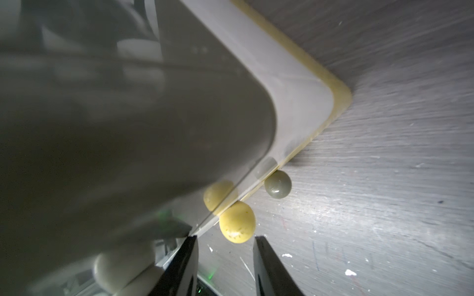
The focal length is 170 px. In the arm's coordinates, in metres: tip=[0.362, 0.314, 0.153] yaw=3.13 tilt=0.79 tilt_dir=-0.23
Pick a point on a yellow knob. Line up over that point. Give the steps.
Yellow knob: at (237, 221)
Where the gripper would land: (314, 170)
Error right in the image ~ -0.015 m
Error up in the image ~ -0.007 m
Image right, in the arm's axes = (cos(yaw), sin(yaw)) = (cos(3.13), sin(3.13)) = (-1.000, 0.012)
Image up, in the arm's axes = (-sin(yaw), cos(yaw)) = (-0.012, -1.000)
Move = error right * image right + error up * image up = -0.015 * (-1.000, 0.012) + (-0.007) * (-0.012, -1.000) = (0.015, 0.007) m
Goal = tip + move = (0.362, 0.314) + (0.015, 0.007) = (0.377, 0.321) m
Length of the move = sqrt(0.015**2 + 0.007**2) = 0.017 m
Lined up before moving (within 0.02 m)? 0.017 < 0.02, so yes
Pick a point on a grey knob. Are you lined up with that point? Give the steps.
Grey knob: at (277, 184)
Where the gripper would land: (314, 170)
Error right in the image ~ -0.020 m
Error up in the image ~ -0.007 m
Image right, in the arm's axes = (cos(yaw), sin(yaw)) = (cos(3.13), sin(3.13)) = (-1.000, 0.012)
Image up, in the arm's axes = (-sin(yaw), cos(yaw)) = (-0.012, -1.000)
Move = error right * image right + error up * image up = -0.020 * (-1.000, 0.012) + (-0.007) * (-0.012, -1.000) = (0.020, 0.007) m
Goal = tip + move = (0.362, 0.314) + (0.020, 0.007) = (0.382, 0.321) m
Length of the move = sqrt(0.020**2 + 0.007**2) = 0.021 m
Lined up (within 0.02 m)? 0.021 >= 0.02, so no
